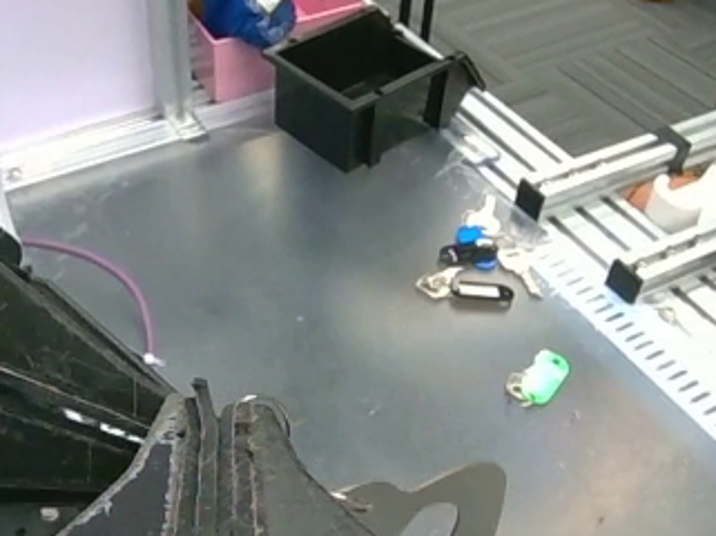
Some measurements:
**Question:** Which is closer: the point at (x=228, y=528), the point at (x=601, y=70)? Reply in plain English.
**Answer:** The point at (x=228, y=528) sits closer.

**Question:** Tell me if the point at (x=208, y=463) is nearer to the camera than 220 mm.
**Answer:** yes

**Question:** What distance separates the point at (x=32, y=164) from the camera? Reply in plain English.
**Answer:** 768 mm, roughly.

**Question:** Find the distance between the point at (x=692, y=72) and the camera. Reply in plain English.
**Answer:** The point at (x=692, y=72) sits about 2639 mm away.

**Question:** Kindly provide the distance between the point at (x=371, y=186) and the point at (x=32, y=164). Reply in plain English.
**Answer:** Best guess: 307 mm.

